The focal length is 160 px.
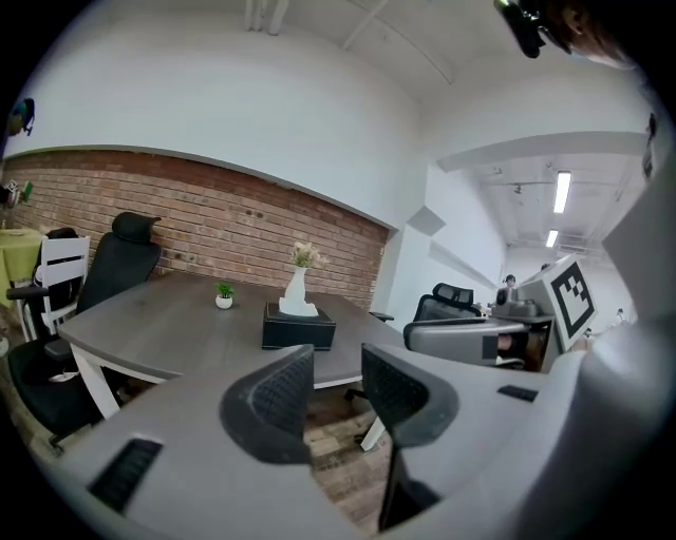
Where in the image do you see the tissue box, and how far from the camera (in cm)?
(300, 327), 41.8 cm

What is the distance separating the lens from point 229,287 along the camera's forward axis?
54.1 centimetres

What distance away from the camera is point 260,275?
3.207ft

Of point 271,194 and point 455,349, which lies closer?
point 455,349

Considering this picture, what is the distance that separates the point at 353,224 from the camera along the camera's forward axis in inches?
49.19

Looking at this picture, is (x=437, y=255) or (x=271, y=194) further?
(x=437, y=255)

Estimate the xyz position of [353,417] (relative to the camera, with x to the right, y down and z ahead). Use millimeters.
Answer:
(100, 1020, 862)

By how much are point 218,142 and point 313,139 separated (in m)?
0.579

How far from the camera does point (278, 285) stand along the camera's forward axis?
1043mm

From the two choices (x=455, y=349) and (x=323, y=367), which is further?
(x=323, y=367)

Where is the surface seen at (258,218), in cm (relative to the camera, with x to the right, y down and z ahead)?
(-51.0, -32.5, 92.1)

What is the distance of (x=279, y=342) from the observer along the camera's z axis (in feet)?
1.299

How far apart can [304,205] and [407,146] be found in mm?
1174

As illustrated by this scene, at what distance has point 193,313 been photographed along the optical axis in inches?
16.27

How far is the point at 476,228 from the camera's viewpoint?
220.9 centimetres

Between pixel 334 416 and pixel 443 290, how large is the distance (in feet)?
4.237

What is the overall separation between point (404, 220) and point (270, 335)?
1298mm

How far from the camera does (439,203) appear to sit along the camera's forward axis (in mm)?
1213
